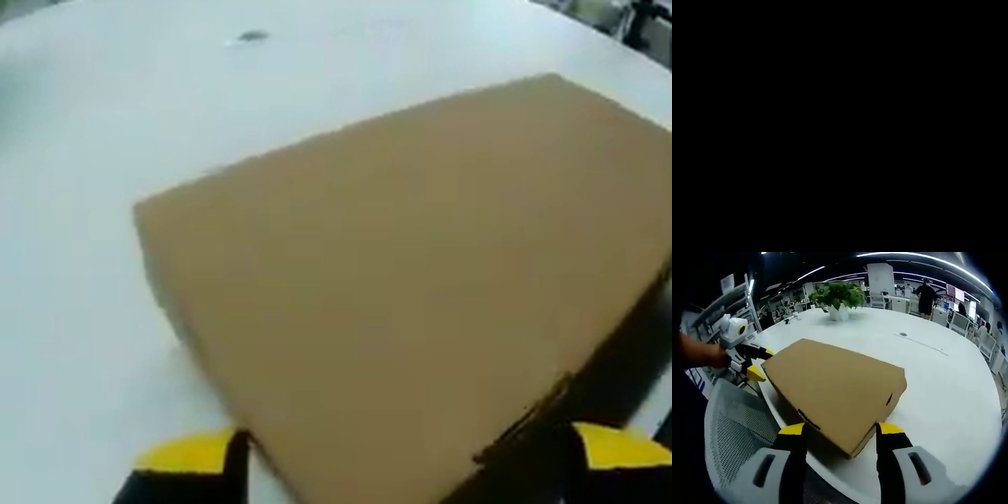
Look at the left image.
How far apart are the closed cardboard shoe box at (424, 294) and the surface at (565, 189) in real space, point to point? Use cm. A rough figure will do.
10 centimetres
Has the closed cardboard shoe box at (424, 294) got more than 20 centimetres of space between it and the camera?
No
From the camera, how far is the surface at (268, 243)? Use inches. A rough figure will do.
6 inches
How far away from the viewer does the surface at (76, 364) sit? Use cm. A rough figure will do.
22 centimetres
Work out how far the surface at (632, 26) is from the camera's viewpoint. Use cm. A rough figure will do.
84 centimetres
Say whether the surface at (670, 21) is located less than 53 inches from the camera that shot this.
Yes
